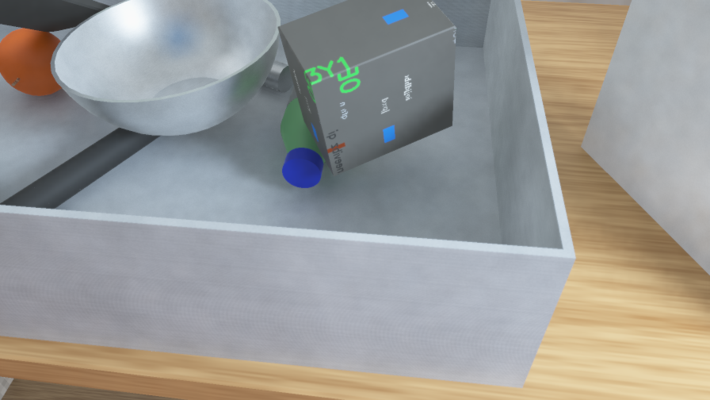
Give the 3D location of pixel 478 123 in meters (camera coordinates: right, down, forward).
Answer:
(0.113, -0.070, 0.519)

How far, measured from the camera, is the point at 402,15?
35.8 centimetres

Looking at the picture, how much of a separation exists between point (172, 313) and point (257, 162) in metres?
0.187

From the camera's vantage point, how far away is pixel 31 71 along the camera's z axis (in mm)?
516

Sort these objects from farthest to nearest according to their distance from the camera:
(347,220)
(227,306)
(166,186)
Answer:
1. (166,186)
2. (347,220)
3. (227,306)

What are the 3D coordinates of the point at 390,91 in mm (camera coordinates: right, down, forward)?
(23, -70, 366)

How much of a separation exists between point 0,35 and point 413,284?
609 millimetres

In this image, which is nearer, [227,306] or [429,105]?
[227,306]

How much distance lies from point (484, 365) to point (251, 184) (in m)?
0.236

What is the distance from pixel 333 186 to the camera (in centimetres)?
45.9

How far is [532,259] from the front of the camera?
0.257 meters

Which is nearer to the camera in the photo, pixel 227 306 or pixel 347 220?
pixel 227 306

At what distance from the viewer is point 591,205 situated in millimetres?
447

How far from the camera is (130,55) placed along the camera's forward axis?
0.494 m

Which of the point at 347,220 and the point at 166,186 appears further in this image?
the point at 166,186

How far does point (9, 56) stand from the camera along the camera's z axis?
51.0 centimetres

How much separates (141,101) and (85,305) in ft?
0.443

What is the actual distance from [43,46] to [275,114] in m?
0.220

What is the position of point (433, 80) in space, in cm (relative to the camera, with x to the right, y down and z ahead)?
(5.2, -7.9, 37.5)

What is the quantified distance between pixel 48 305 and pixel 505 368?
0.881ft

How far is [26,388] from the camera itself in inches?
45.07

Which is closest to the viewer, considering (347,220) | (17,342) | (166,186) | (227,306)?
(227,306)

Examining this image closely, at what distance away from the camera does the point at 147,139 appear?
1.594 ft
